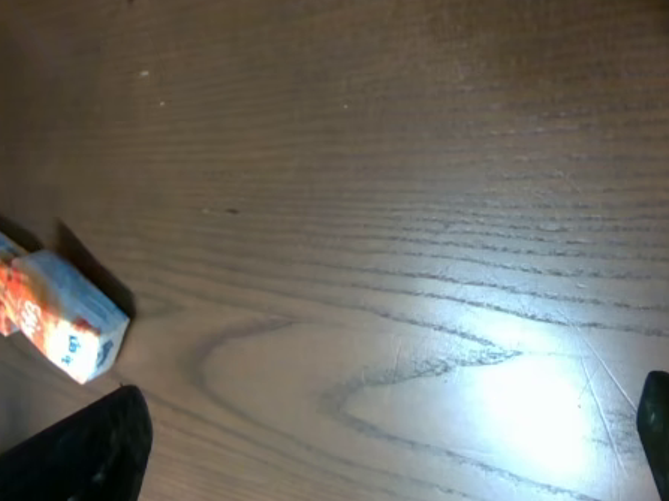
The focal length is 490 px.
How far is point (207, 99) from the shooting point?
0.24 metres

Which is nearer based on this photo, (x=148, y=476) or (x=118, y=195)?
(x=118, y=195)

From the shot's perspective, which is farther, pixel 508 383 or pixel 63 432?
pixel 508 383

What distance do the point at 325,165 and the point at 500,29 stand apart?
9.0 cm

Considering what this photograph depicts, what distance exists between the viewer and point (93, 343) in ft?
0.97

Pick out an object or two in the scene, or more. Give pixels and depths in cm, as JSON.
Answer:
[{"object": "carton", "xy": [36, 298], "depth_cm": 30.2}]

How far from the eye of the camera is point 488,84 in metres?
0.17

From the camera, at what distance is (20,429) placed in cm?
43.7

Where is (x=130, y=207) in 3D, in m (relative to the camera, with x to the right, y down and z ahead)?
(-0.114, -0.025, 0.288)

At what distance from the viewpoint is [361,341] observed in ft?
0.76

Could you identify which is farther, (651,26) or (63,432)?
(651,26)

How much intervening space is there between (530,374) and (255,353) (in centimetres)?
14.5

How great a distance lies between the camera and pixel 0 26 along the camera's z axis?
303mm

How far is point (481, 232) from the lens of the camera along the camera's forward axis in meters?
0.19

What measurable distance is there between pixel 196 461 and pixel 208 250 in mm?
148

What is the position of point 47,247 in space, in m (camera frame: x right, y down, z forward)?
(-0.190, -0.002, 0.342)

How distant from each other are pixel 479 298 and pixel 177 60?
0.18m

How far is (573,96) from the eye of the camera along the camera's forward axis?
15.7 centimetres
